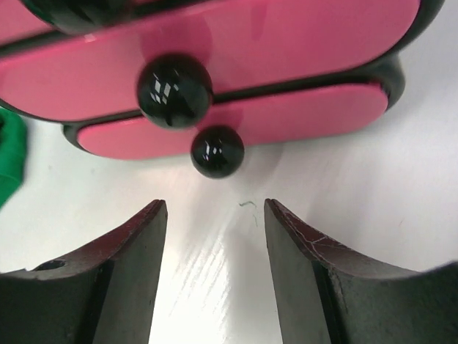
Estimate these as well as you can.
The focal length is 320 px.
- What's the distance between the pink drawer seen at column 327, row 111 and the black knob seen at column 217, row 149?
A) 1.2 inches
B) 2.3 inches
C) 0.6 inches
D) 4.4 inches
- B
- Quick one: depth of the pink drawer seen at column 327, row 111?
A) 6.2 inches
B) 3.0 inches
C) 0.7 inches
D) 1.5 inches
- A
- I'd like to know the width of the black knob seen at column 217, row 149.
A) 3.6 inches
B) 1.1 inches
C) 6.5 inches
D) 2.0 inches
- B
